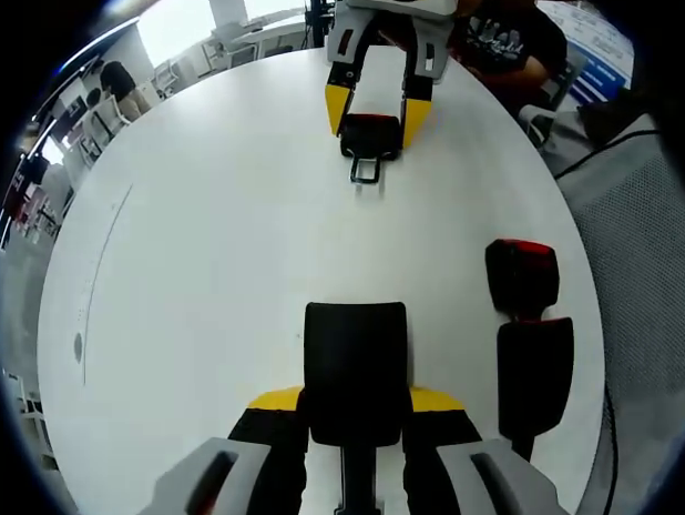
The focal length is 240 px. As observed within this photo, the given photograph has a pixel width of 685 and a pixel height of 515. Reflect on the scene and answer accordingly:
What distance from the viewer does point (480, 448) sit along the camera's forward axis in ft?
0.141

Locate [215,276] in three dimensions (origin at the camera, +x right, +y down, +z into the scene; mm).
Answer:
(-97, 13, 161)

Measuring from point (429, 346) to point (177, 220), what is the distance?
9.62 inches

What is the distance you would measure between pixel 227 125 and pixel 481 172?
1.011 ft

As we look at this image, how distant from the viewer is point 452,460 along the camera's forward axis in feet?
0.136

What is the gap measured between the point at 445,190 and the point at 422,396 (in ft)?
0.511

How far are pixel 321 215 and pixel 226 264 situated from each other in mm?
81

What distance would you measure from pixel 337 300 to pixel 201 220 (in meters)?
0.147

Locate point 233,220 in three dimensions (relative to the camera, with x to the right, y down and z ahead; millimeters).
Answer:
(-91, -32, 181)

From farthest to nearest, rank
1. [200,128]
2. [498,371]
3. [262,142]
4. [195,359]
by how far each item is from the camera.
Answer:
[200,128] > [262,142] > [195,359] > [498,371]

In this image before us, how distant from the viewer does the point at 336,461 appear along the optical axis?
102 millimetres

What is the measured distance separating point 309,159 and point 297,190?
1.52 inches

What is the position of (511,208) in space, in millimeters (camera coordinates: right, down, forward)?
(147, -47, 164)

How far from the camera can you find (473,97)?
25.3 cm

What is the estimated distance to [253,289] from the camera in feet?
0.504

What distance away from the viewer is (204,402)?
0.399 ft

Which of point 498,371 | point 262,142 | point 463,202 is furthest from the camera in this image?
point 262,142

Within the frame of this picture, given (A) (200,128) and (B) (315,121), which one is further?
(A) (200,128)

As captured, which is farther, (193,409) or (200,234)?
(200,234)

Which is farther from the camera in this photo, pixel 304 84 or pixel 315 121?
pixel 304 84

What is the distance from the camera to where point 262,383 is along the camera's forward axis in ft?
0.415

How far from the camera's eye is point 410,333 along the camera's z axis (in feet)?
0.434

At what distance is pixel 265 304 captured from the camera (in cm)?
14.8
